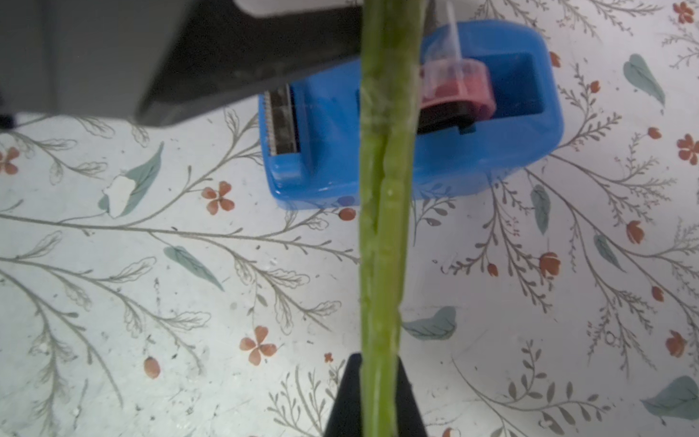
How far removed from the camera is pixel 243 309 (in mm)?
148

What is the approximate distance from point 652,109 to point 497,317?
145mm

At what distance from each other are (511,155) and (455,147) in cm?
2.1

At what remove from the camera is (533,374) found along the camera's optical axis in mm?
153

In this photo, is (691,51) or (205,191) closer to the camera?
(205,191)

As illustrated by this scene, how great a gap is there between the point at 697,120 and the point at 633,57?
51mm

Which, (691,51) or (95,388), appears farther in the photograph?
(691,51)

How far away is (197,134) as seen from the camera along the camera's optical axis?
151mm

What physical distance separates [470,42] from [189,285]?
0.146 m

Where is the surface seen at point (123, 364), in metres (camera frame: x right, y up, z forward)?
(-0.091, -0.055, 0.144)

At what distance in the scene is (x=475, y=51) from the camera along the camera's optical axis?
109 millimetres

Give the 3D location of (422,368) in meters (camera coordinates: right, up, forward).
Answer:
(0.034, -0.063, 0.150)

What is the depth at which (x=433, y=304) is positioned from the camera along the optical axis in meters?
0.152

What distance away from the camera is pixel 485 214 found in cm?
15.6

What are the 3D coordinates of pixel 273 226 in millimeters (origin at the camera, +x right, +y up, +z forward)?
(-34, -3, 150)

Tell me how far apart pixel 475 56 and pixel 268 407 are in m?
0.155

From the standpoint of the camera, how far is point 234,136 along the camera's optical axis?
0.498 feet

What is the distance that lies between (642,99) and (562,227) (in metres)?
0.089

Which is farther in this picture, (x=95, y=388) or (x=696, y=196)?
(x=696, y=196)

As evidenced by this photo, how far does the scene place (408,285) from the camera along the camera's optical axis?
0.152m

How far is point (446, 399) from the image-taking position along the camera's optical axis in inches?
5.90
